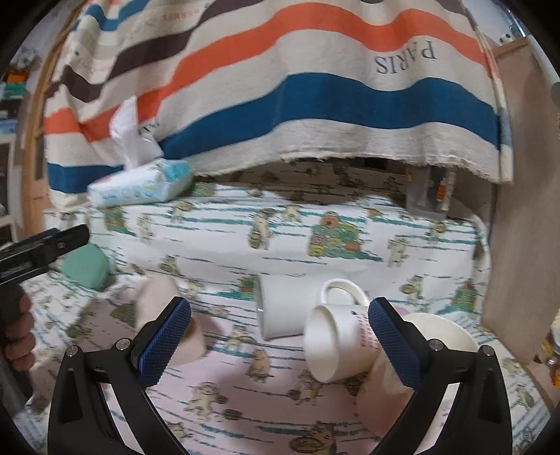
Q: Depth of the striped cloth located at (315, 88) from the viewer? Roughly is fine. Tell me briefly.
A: Somewhere near 8 inches.
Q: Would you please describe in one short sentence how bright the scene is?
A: The scene is brightly and fairly evenly lit.
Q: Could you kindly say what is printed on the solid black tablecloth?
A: The tablecloth is white with printed bears and trees, not solid black.
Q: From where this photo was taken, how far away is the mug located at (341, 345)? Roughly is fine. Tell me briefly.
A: Around 6 inches.
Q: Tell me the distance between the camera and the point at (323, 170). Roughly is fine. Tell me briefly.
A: 16 inches from the camera.
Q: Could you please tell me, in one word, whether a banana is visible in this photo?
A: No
